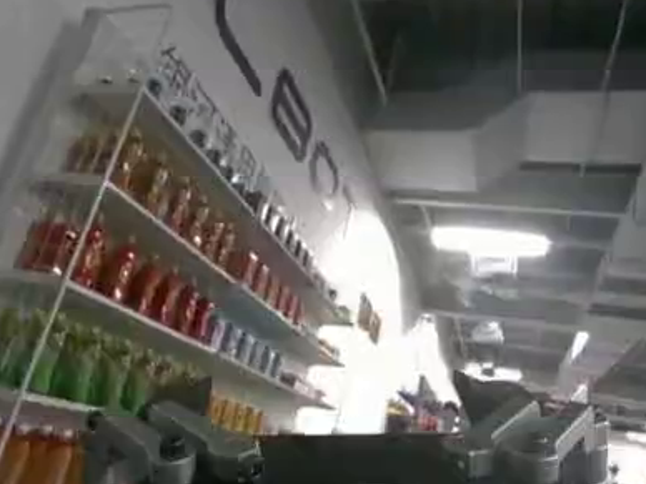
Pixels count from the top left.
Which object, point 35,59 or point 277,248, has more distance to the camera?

Point 277,248, by depth.

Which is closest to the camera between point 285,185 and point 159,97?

Point 159,97.

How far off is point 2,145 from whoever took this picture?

Looks like 165 centimeters.

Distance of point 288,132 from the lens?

Depth: 348 centimeters.

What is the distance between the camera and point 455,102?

Point 455,102 sits about 451 centimeters away.

